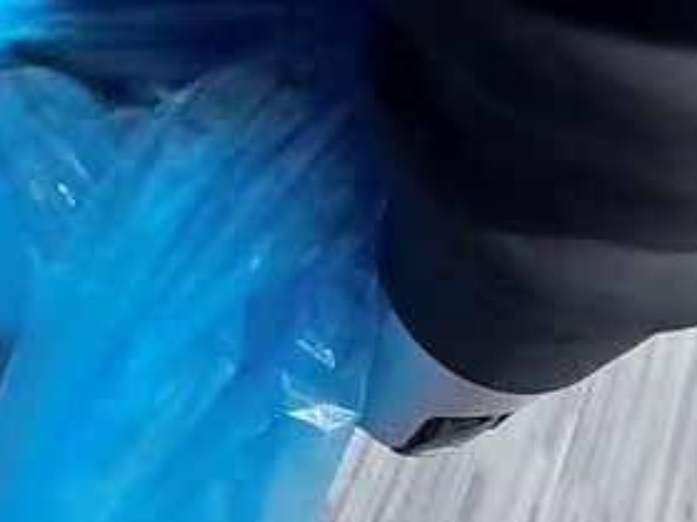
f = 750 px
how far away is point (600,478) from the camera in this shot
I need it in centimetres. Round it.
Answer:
103
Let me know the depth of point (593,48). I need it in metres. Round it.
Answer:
0.07
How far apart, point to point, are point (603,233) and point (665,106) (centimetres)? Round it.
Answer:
2
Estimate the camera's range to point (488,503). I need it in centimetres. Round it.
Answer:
89
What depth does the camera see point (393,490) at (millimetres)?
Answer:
816
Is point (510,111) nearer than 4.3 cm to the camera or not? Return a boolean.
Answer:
false
